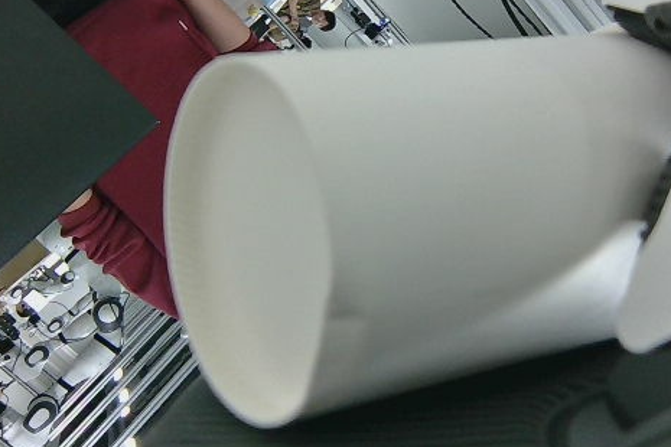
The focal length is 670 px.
Were this image turned on its side clockwise, would the white cup be shown below or above the dark monitor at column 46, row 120? Below
Suppose a detector swapped the horizontal pixel positions of the white cup and the red hoodie, with x growing rightward. Would the x-value it gives the red hoodie be too large or too small? Too large
Which way should the camera pan to push the red hoodie further from the centre of the view, left or right? Right
Measuring in pixels up from the bottom edge of the photo, is the red hoodie at a lesser height than the dark monitor? No
In a depth visualization where nearer surfaces are drawn brighter, which would appear darker, the dark monitor or the red hoodie? The red hoodie
